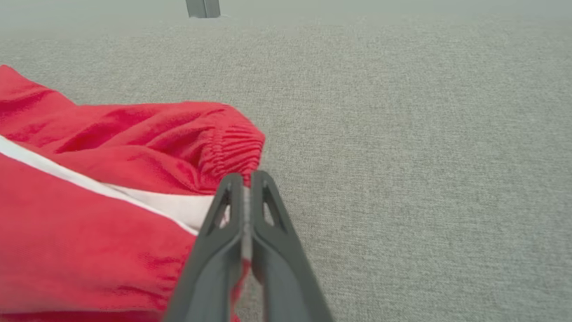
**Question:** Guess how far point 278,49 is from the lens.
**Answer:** 13.2 inches.

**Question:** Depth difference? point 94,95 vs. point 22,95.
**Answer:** 1.6 inches.

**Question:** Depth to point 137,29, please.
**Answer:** 15.5 inches.

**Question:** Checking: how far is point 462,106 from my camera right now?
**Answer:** 10.7 inches.

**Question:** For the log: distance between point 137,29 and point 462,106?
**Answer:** 13.8 inches.

